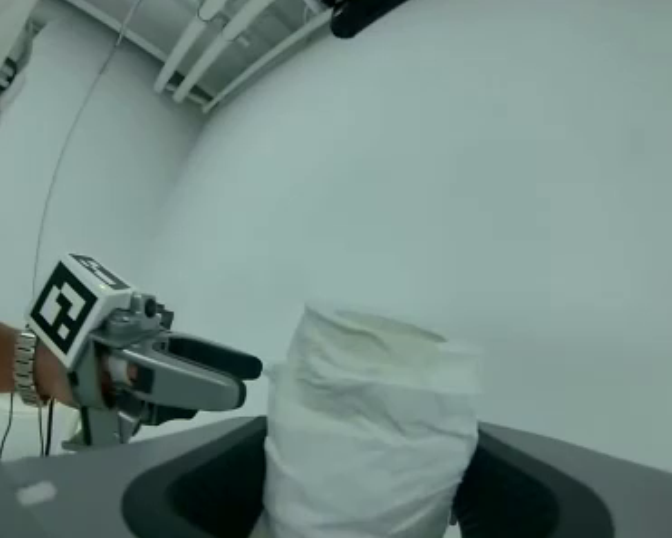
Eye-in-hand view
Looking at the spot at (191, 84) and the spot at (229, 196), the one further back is the spot at (191, 84).
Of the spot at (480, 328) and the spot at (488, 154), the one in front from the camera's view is the spot at (480, 328).
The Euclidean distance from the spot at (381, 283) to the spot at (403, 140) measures 31.3 centimetres.
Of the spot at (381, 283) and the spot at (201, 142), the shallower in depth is the spot at (381, 283).
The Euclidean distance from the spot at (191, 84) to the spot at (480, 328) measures 221.6 centimetres.
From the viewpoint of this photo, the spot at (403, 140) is 53.6 centimetres away.
